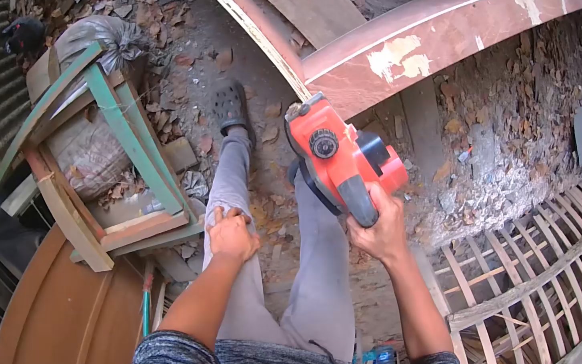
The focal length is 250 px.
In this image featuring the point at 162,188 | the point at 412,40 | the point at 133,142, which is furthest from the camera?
the point at 162,188

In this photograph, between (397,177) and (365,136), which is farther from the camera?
(397,177)

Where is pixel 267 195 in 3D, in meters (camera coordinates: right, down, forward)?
(-0.103, 0.060, 1.081)

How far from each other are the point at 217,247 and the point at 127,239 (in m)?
0.562

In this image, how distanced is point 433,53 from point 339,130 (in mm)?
231

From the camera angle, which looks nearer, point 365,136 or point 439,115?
point 365,136

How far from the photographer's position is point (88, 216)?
741 millimetres

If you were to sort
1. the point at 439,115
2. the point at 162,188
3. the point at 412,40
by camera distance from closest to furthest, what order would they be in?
the point at 412,40 < the point at 162,188 < the point at 439,115

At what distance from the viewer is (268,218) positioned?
1.171m

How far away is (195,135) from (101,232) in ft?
1.990

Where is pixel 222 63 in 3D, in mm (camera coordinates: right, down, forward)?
(-225, -402, 737)

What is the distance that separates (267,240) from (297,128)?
995mm

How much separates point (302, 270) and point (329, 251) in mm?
86

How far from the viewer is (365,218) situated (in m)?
0.322

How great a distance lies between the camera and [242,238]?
1.606 feet

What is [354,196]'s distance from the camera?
328 mm

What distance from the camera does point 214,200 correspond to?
2.016 feet

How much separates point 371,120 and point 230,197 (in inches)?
22.68

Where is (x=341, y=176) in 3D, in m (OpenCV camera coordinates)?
(0.074, -0.009, 0.352)

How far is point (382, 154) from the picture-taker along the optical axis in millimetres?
357

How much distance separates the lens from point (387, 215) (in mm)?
320

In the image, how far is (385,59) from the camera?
0.348m

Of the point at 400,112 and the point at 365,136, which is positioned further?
the point at 400,112
